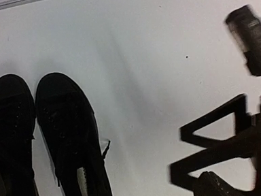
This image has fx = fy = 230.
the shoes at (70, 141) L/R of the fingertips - left
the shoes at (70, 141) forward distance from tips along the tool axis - 0.187 metres
